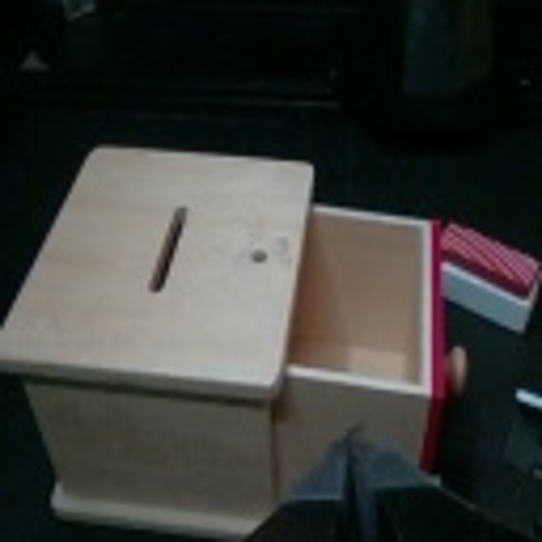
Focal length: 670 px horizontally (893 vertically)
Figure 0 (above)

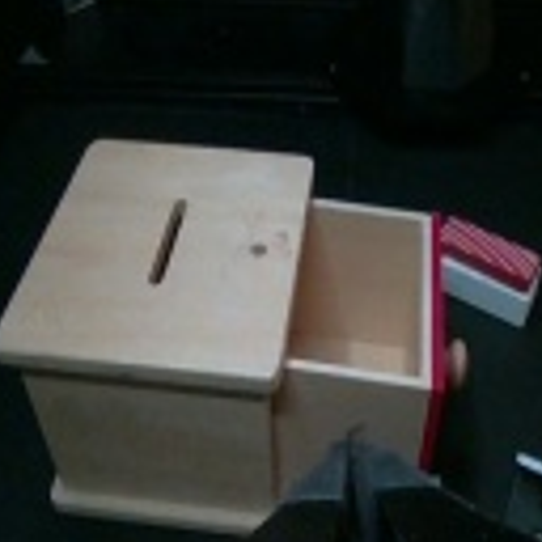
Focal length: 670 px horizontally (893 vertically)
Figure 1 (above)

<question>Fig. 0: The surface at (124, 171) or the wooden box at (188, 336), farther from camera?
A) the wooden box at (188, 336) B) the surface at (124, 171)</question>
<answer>B</answer>
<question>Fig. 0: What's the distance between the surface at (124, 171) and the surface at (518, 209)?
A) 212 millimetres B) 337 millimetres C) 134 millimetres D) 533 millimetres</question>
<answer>B</answer>
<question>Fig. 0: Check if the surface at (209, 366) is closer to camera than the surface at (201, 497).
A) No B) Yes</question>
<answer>B</answer>
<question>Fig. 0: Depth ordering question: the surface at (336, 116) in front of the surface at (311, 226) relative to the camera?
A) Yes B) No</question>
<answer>B</answer>
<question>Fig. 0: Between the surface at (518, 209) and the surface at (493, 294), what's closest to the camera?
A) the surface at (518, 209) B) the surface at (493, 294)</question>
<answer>B</answer>
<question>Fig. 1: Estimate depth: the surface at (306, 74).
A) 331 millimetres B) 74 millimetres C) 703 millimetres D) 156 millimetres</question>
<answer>C</answer>
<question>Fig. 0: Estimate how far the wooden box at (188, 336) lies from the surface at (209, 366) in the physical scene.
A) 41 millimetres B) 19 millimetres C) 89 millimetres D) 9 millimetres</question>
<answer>B</answer>
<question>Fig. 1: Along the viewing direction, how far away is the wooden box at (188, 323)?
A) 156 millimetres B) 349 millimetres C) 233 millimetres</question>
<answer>B</answer>
